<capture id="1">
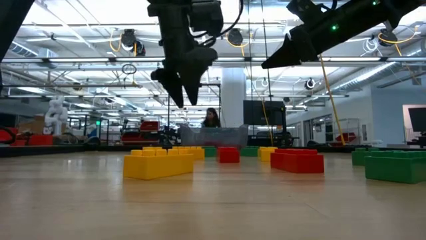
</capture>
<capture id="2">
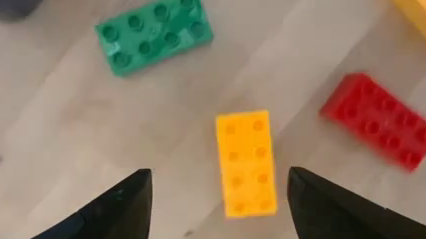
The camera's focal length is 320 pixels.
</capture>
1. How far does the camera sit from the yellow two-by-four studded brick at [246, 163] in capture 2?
19.4 cm.
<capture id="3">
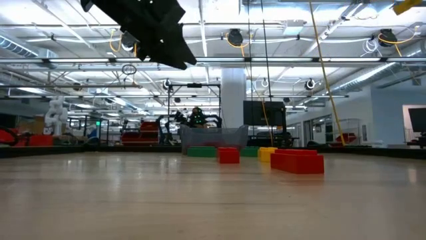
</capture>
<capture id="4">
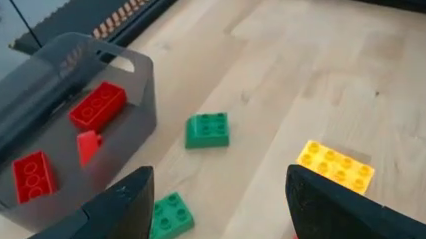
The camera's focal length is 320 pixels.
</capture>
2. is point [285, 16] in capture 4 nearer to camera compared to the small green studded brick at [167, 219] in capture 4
No.
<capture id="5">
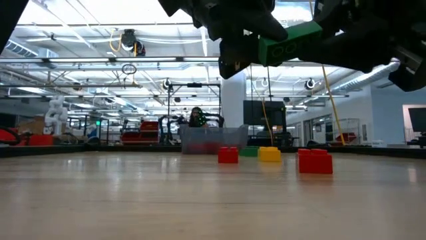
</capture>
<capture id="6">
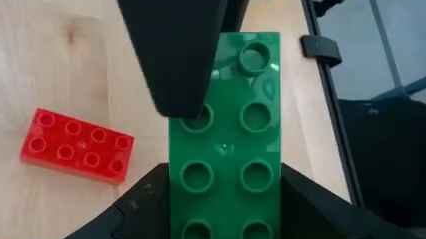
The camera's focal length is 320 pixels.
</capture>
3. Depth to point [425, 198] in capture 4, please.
30.3 cm.
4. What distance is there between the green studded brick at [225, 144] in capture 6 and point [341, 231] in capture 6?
3.8 cm.
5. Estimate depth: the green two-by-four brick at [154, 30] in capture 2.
18.4 cm.
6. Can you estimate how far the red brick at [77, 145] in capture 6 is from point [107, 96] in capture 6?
5.3 cm.
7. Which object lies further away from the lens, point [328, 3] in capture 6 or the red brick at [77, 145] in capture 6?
Point [328, 3] in capture 6.
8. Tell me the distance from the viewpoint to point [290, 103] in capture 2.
21.3 cm.
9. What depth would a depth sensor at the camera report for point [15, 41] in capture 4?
194.7 cm.
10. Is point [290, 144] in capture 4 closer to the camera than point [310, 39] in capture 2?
No.
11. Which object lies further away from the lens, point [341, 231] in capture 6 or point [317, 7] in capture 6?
Point [317, 7] in capture 6.
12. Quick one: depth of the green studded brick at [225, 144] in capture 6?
9.1 cm.
